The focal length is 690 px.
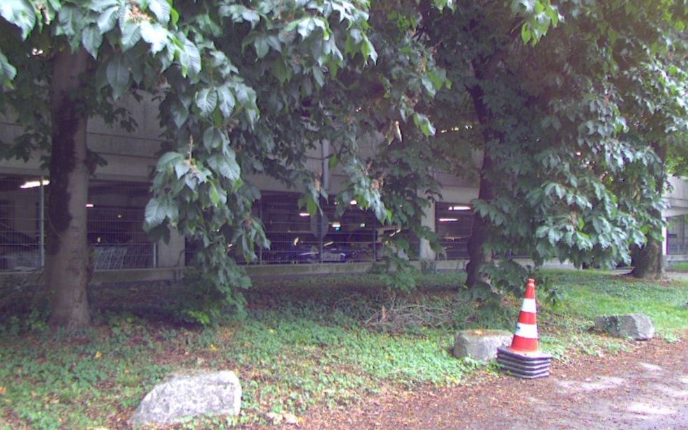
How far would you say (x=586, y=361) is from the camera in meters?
8.09

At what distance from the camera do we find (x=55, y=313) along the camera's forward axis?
6.67 m

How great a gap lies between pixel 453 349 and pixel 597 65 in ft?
13.8

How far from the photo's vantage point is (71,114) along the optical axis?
22.1 feet

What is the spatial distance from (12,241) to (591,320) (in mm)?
9051

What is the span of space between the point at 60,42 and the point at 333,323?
6.37 metres

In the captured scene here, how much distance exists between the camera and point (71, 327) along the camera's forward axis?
6.54 m

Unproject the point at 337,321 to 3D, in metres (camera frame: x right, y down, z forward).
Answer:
(-0.11, 1.37, 9.26)

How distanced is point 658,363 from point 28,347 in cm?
667

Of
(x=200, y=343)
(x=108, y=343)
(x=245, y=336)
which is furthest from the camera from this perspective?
(x=245, y=336)

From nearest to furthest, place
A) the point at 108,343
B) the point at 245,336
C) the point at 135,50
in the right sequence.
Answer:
1. the point at 135,50
2. the point at 108,343
3. the point at 245,336

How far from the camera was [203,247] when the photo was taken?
6769 mm

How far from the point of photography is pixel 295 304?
10140 millimetres

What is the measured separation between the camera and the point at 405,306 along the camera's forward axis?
1046 cm

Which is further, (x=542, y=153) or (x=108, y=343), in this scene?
(x=542, y=153)

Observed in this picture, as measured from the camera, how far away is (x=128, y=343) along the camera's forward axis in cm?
646

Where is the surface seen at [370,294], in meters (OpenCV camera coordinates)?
(0.43, 1.30, 11.87)

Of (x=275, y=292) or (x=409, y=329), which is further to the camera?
(x=275, y=292)

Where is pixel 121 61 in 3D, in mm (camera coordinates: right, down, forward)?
(-1082, -720, 3275)

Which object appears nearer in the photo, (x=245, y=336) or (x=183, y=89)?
(x=183, y=89)

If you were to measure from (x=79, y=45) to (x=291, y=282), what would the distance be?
10512mm

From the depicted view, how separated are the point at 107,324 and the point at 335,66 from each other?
4319 millimetres

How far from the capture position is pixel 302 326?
830 centimetres
